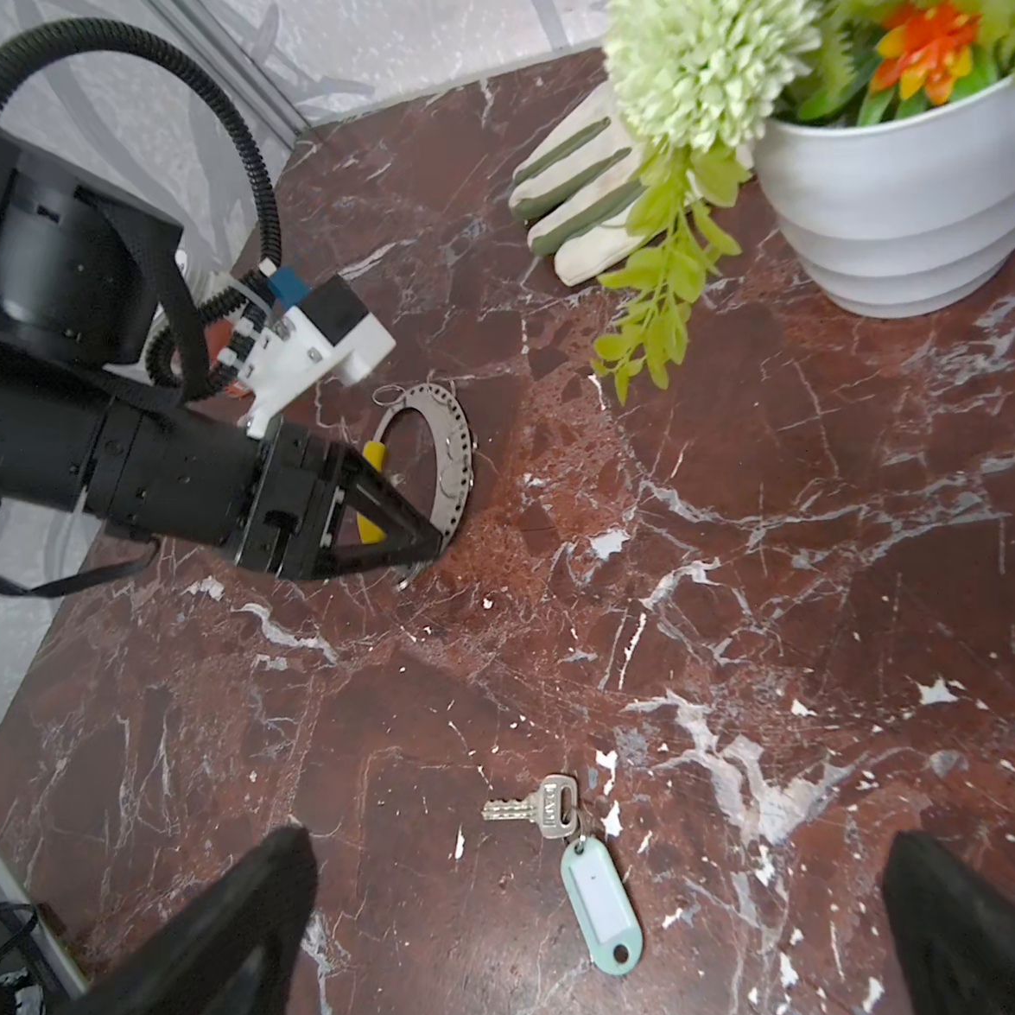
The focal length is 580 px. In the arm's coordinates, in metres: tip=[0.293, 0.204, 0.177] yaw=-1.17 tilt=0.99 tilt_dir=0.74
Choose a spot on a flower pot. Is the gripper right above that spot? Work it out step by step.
Flower pot: pixel (903, 203)
Where the gripper would land: (778, 829)
Error right in the image ≈ 0.085 m
Error up in the image ≈ 0.182 m
Image right, in the arm's axes = (cos(yaw), sin(yaw)) = (cos(-1.17), sin(-1.17)) = (0.390, -0.921)
Image up, in the arm's axes = (-sin(yaw), cos(yaw)) = (0.921, 0.390)
Move = error right × image right + error up × image up = 0.085 × (0.390, -0.921) + 0.182 × (0.921, 0.390) = (0.201, -0.007) m
New position = tip + move = (0.293, 0.204) + (0.201, -0.007) = (0.494, 0.197) m
Distance to move = √(0.201² + (-0.007)²) = 0.201 m
Lined up (within 0.02 m)? 0.201 ≥ 0.02, so no
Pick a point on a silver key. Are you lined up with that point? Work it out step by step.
Silver key: pixel (546, 808)
Where the gripper would land: (778, 829)
Error right in the image ≈ -0.104 m
Error up in the image ≈ 0.009 m
Image right, in the arm's axes = (cos(yaw), sin(yaw)) = (cos(-1.17), sin(-1.17)) = (0.390, -0.921)
Image up, in the arm's axes = (-sin(yaw), cos(yaw)) = (0.921, 0.390)
Move = error right × image right + error up × image up = -0.104 × (0.390, -0.921) + 0.009 × (0.921, 0.390) = (-0.032, 0.099) m
New position = tip + move = (0.293, 0.204) + (-0.032, 0.099) = (0.261, 0.303) m
Distance to move = √((-0.032)² + 0.099²) = 0.104 m
Lined up (within 0.02 m)? 0.104 ≥ 0.02, so no
